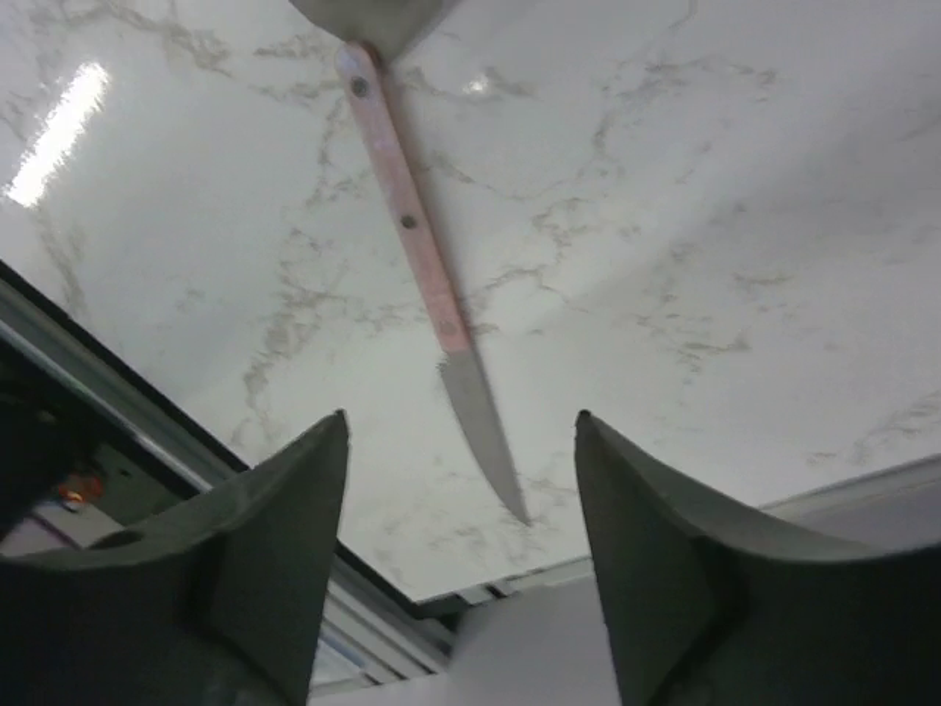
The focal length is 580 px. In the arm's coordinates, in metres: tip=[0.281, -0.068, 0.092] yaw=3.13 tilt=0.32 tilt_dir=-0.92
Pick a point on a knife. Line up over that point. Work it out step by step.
Knife: at (358, 66)
Where the gripper would land: (507, 279)
Offset right in the picture ≈ -0.047 m
Offset up in the picture ≈ 0.074 m
Picture right, in the arm's axes = (cos(yaw), sin(yaw)) = (cos(3.13), sin(3.13)) = (-1.000, 0.012)
Picture up, in the arm's axes = (-sin(yaw), cos(yaw)) = (-0.012, -1.000)
Move = offset right × picture right + offset up × picture up = -0.047 × (-1.000, 0.012) + 0.074 × (-0.012, -1.000) = (0.046, -0.075) m
New position = tip + move = (0.281, -0.068) + (0.046, -0.075) = (0.327, -0.143) m
Length of the move = √(0.046² + (-0.075)²) = 0.088 m
Lined up before the move (within 0.02 m)? 0.088 ≥ 0.02, so no
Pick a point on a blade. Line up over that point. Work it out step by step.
Blade: at (462, 374)
Where the gripper would land: (507, 279)
Offset right in the picture ≈ -0.017 m
Offset up in the picture ≈ -0.048 m
Picture right, in the arm's axes = (cos(yaw), sin(yaw)) = (cos(3.13), sin(3.13)) = (-1.000, 0.012)
Picture up, in the arm's axes = (-sin(yaw), cos(yaw)) = (-0.012, -1.000)
Move = offset right × picture right + offset up × picture up = -0.017 × (-1.000, 0.012) + (-0.048) × (-0.012, -1.000) = (0.018, 0.048) m
New position = tip + move = (0.281, -0.068) + (0.018, 0.048) = (0.299, -0.020) m
Length of the move = √(0.018² + 0.048²) = 0.051 m
Lined up before the move (within 0.02 m)? 0.051 ≥ 0.02, so no
